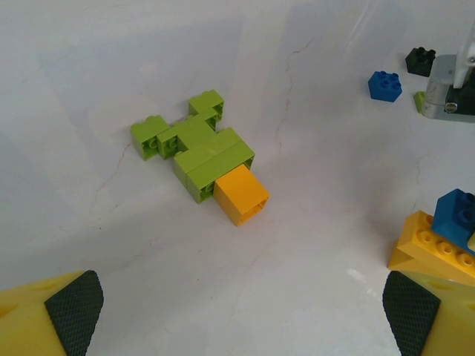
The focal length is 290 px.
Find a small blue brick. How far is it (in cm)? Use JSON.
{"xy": [384, 85], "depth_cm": 36.0}
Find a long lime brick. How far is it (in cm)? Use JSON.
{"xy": [200, 179], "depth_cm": 24.9}
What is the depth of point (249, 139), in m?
0.316
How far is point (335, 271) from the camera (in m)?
0.260
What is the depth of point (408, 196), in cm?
31.1
